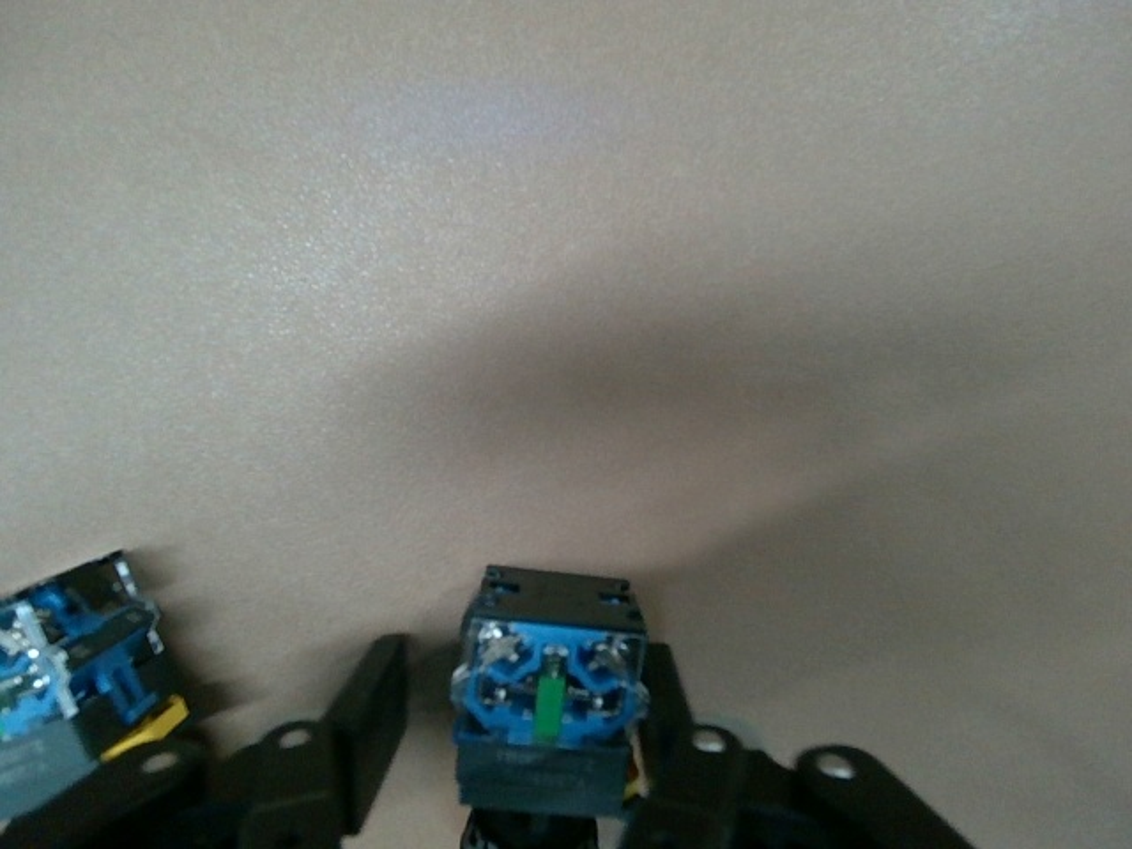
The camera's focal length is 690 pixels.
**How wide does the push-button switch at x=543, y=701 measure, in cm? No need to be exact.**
4 cm

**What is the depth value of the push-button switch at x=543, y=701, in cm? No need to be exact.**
12 cm

